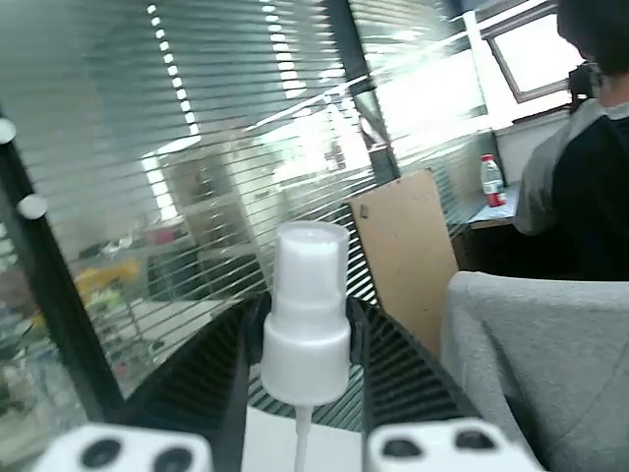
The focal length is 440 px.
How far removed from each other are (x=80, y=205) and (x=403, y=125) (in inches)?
33.52

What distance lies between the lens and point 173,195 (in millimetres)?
713

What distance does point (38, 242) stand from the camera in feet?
1.86

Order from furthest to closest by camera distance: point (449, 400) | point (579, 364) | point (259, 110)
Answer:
point (259, 110)
point (579, 364)
point (449, 400)

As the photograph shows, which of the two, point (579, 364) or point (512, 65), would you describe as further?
point (512, 65)

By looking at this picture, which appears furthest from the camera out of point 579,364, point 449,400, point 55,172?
point 55,172

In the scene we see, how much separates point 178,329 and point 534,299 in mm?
515

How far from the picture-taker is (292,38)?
37.46 inches

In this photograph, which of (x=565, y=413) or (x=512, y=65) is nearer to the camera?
(x=565, y=413)

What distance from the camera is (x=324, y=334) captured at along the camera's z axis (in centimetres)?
12.0

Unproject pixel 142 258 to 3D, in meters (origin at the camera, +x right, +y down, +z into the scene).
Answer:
(-0.273, 0.033, 0.669)

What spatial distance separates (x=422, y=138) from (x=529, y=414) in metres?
0.93

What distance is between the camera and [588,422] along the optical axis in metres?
0.42

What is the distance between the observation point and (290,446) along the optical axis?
0.61 meters

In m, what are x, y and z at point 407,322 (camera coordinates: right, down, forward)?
(0.201, 0.207, 1.068)

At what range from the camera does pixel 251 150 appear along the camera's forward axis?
83.4cm

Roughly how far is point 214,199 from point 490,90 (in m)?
1.33

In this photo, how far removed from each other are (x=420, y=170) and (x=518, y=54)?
84.2 centimetres

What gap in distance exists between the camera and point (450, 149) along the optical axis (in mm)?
1397

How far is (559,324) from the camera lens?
0.40 meters

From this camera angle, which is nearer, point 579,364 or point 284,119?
point 579,364

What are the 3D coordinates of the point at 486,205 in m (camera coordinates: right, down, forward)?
(0.539, -0.104, 1.476)

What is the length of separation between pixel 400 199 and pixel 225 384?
105.2 cm
